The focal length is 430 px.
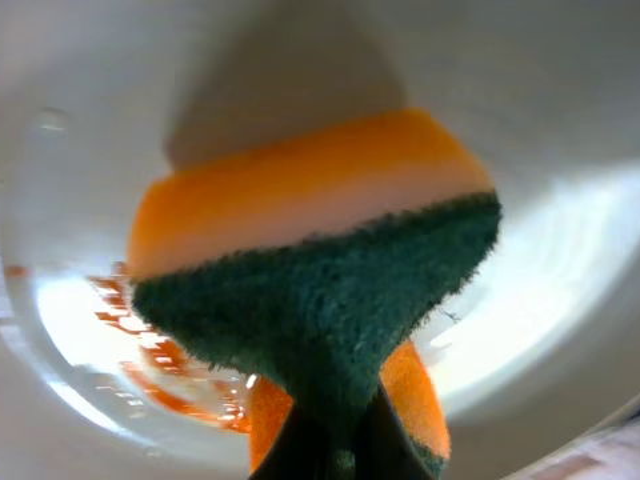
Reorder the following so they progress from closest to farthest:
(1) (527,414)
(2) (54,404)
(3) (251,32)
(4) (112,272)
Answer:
(3) (251,32), (4) (112,272), (2) (54,404), (1) (527,414)

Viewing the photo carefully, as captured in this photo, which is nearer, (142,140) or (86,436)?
(142,140)

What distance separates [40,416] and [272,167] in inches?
3.69

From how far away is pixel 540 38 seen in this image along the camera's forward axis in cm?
7.9

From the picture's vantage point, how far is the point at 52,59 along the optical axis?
0.070 meters

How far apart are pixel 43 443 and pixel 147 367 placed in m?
0.039

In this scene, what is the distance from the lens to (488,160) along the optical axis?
93mm

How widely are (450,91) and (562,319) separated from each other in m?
0.091

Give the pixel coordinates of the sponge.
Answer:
[318, 254]

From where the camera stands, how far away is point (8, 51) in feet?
0.224

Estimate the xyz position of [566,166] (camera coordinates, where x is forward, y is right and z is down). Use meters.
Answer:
(0.098, 0.058, -0.017)

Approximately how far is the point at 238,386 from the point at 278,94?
83mm

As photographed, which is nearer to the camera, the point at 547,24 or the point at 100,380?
the point at 547,24

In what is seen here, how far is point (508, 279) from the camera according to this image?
11.7 centimetres

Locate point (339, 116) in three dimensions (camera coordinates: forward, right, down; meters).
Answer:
(0.082, 0.004, -0.023)

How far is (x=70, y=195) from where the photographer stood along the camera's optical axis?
83 mm

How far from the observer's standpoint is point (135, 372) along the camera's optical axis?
11.3cm

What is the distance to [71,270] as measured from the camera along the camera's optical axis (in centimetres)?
9.2

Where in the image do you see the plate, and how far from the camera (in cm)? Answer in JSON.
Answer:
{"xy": [587, 307], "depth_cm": 13.3}

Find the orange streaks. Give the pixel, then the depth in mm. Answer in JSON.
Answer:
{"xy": [166, 356], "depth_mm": 111}
